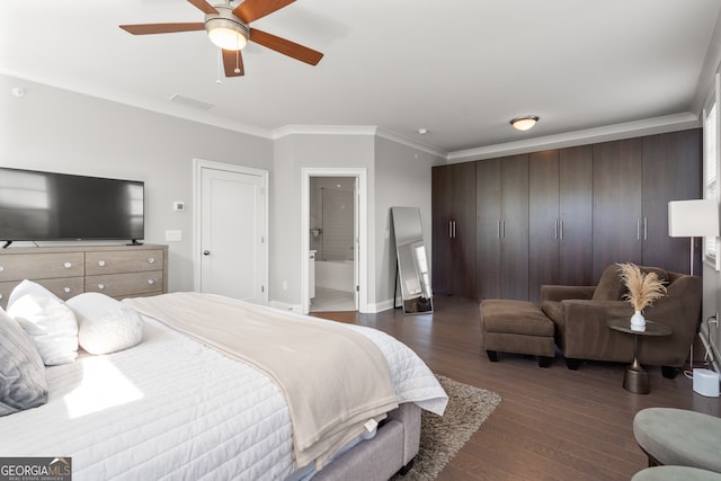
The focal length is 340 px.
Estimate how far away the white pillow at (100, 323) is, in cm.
144.9
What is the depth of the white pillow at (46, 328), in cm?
132.3
